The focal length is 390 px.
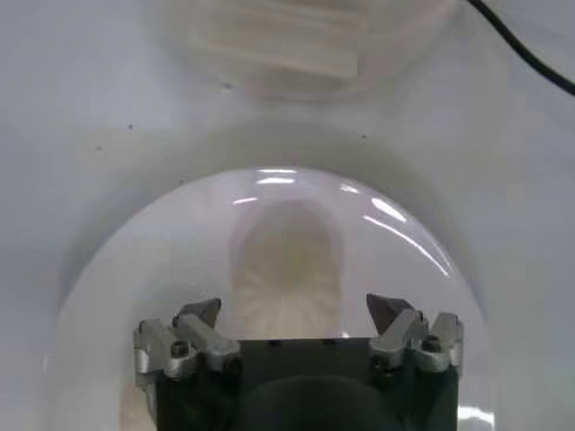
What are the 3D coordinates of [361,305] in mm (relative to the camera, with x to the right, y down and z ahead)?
(57, 69, 296)

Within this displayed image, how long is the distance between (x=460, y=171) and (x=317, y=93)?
138 mm

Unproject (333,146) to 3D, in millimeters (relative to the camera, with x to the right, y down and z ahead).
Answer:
(38, -56, 320)

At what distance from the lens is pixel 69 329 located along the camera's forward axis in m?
0.258

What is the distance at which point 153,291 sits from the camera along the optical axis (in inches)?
10.94

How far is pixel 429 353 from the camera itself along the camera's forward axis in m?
0.148

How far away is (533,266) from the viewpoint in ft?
1.052

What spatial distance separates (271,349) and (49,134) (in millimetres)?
258

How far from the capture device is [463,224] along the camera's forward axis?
0.321 meters

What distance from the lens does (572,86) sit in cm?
34.1

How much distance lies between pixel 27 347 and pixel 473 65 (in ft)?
1.405

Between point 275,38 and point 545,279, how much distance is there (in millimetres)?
302

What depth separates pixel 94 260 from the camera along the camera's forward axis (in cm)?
26.4

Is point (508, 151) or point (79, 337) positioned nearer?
point (79, 337)

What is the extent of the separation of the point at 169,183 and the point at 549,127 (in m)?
0.333

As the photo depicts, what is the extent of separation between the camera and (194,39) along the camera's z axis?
32.1 cm

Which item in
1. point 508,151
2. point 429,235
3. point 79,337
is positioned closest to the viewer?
point 79,337

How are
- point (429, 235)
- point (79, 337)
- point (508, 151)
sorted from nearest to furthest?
1. point (79, 337)
2. point (429, 235)
3. point (508, 151)

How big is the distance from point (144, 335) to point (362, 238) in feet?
0.601

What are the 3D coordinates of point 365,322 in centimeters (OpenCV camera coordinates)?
(6.0, 8.2, 29.5)

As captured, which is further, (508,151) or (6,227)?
(508,151)

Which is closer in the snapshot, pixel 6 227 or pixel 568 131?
pixel 6 227

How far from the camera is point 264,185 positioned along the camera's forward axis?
0.289 metres
